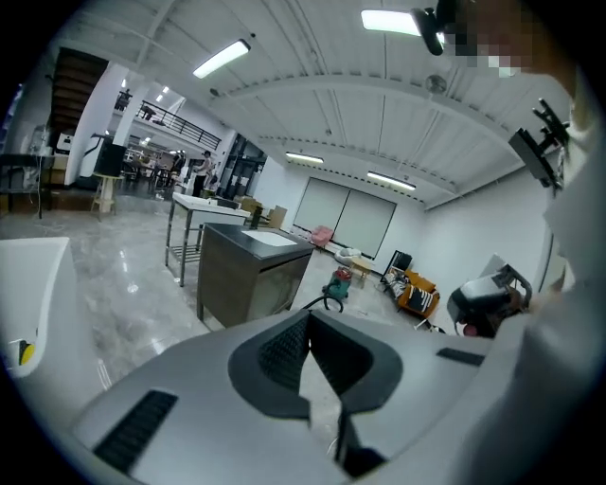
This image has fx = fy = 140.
[request] What distance is there between pixel [295, 304] and pixel [330, 304]?
1) 0.84m
2) 1.31m
3) 0.54m
[reply] 3
[request] Order pixel [278, 254] and pixel [394, 198] by distance to the camera: which is closest?
1) pixel [394, 198]
2) pixel [278, 254]
[reply] 2
[request] Say whether pixel [280, 113] is located less than 3.7m from the camera that shot this.
1) Yes
2) No
[reply] 1
[request] how far away is pixel [278, 254] from pixel [394, 198]
1) 1.84m
2) 5.18m
3) 2.60m
4) 3.67m
[reply] 2
[request] What distance separates pixel [330, 304] from the camera?
1) 3.23m
2) 1.86m
[reply] 2
[request] Which of pixel [385, 301] or pixel [323, 236] is the shorter distance from the camera?
1) pixel [323, 236]
2) pixel [385, 301]
[reply] 2
